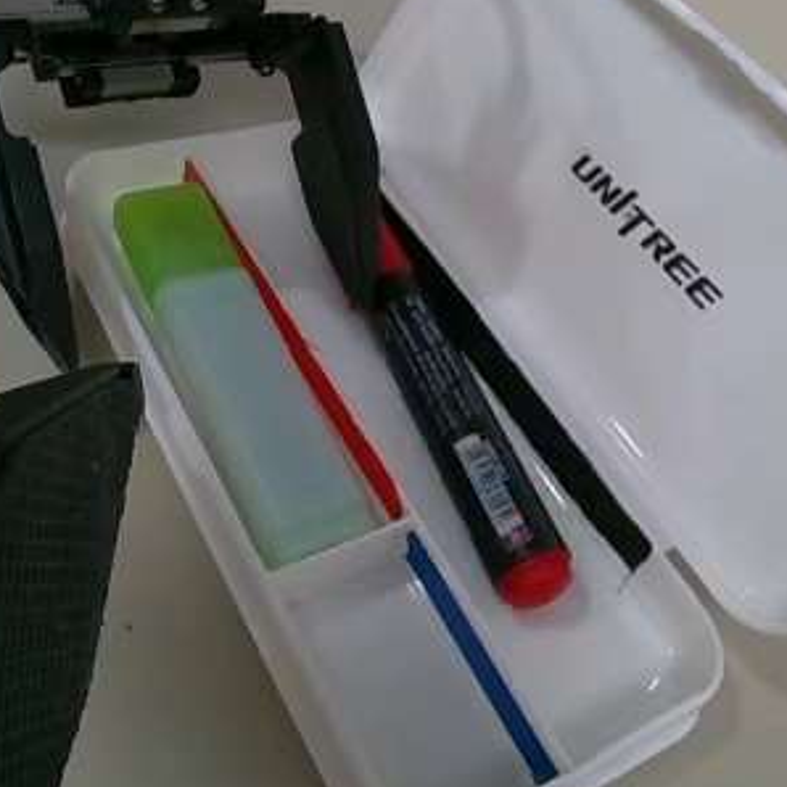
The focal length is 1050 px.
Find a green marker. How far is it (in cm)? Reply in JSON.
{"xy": [278, 455], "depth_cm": 23.7}
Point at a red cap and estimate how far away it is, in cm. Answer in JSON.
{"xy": [537, 579], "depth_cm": 23.5}
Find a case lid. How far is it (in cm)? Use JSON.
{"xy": [658, 231], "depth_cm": 26.6}
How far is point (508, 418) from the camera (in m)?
0.28
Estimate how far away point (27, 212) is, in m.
0.23
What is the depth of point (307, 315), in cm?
28.6
